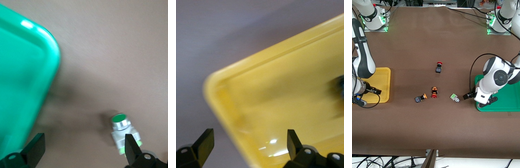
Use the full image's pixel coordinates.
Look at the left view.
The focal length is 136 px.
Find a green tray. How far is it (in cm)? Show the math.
Location: (12, 87)
Edges: (20, 15), (20, 149)
Size in pixels = 149 - 15 = 134 px
Real size ≈ 17.6 cm
Distance from the camera = focal length · real size / size in pixels = 136 · 17.6 / 134 = 17.9 cm
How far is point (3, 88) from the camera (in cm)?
19.4
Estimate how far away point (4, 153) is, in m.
0.198
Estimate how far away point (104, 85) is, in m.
0.220
